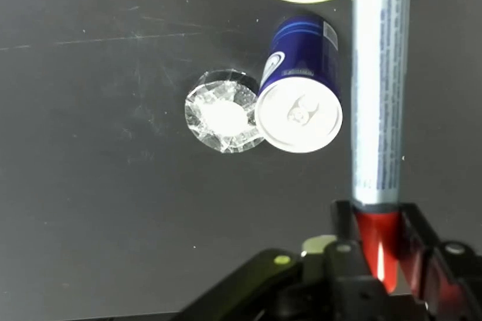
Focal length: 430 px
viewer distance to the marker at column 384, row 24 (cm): 13
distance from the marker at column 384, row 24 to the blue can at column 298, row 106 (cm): 12
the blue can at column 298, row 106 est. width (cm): 5
